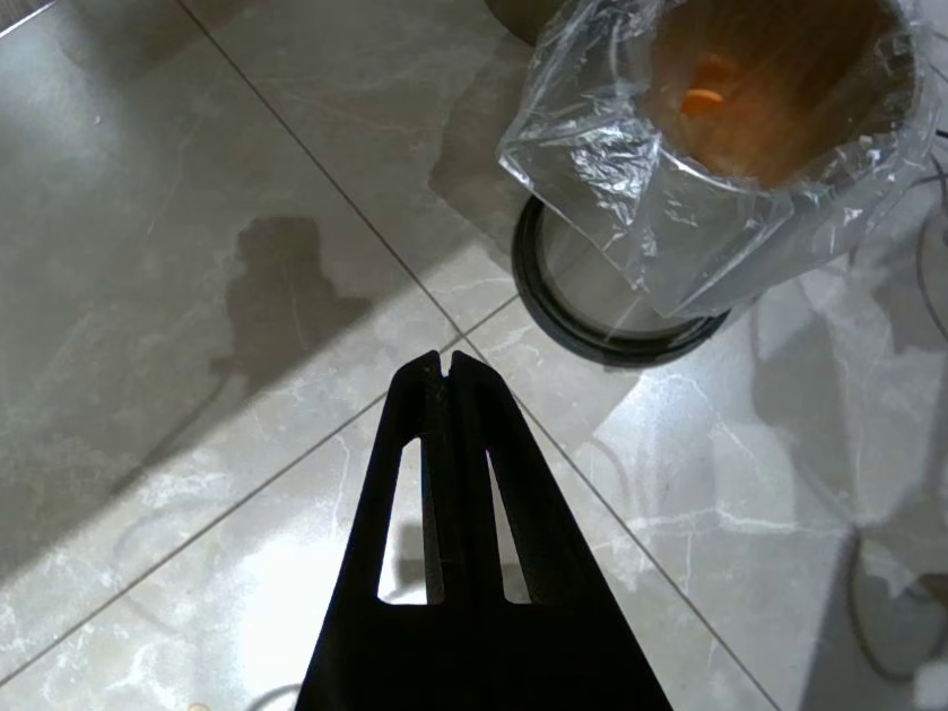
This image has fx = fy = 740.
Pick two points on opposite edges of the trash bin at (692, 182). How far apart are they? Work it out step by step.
Real size ≈ 23.5 cm
Edges: (523, 182), (909, 182)
Size in the image = 909 - 523 = 386 px
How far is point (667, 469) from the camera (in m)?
0.743
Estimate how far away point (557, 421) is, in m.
0.760
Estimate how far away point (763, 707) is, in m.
0.686
